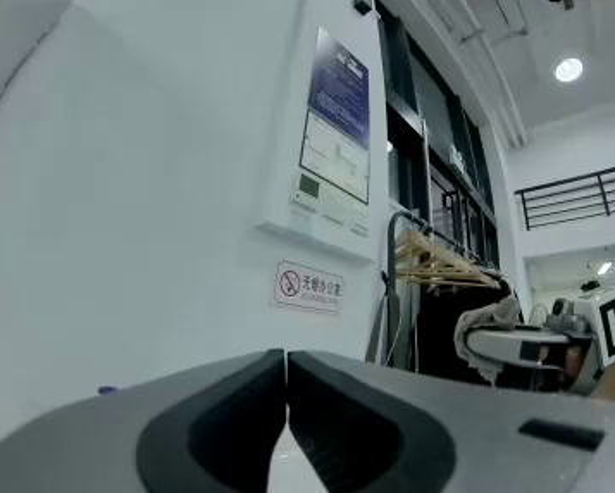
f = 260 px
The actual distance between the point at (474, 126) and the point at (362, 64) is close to 5242 millimeters.
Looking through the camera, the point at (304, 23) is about 782 millimeters away.
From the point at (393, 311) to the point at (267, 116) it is 695 millimeters.
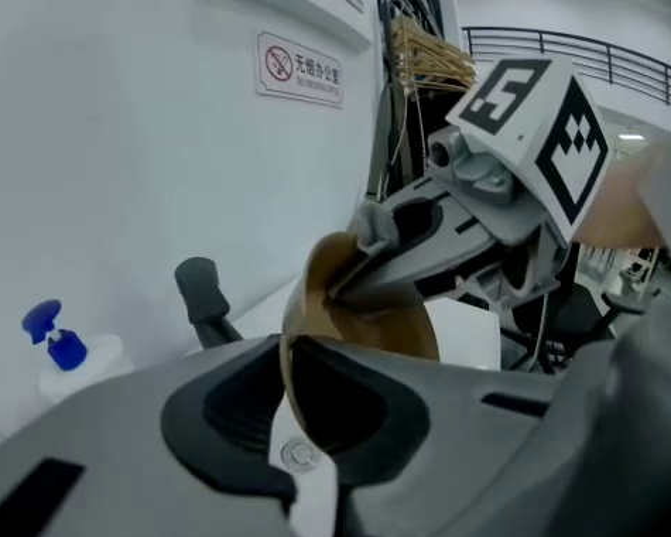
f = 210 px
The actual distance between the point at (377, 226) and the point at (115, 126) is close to 287 millimeters.
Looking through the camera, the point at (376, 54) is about 416 millimeters away.
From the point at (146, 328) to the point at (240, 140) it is 316 millimeters.
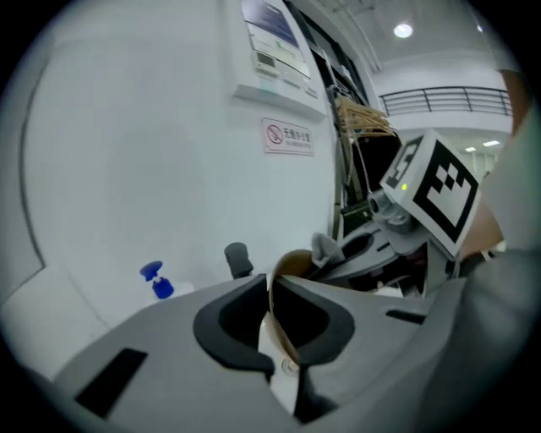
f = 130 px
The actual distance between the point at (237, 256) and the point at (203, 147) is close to 256 millimeters.
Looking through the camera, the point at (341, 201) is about 561 millimeters away.
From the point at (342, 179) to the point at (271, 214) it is 409 millimeters.
